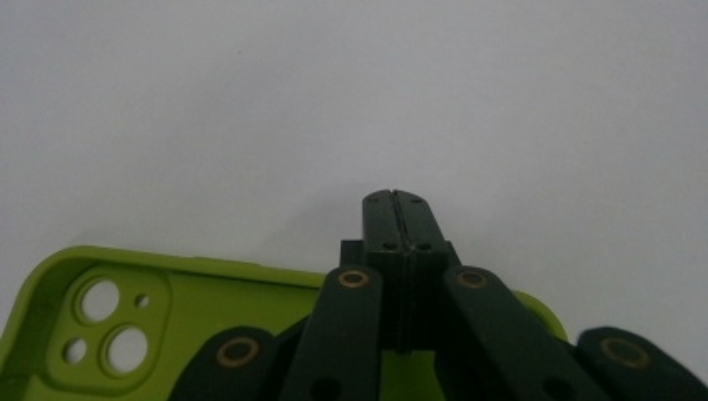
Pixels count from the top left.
the spot at x=616, y=293 camera range (cm): 11.1
the green phone case near x=192, y=318 camera range (cm): 11.0
the spot at x=508, y=273 camera range (cm): 11.3
the spot at x=321, y=74 camera range (cm): 13.9
the spot at x=181, y=34 camera range (cm): 14.6
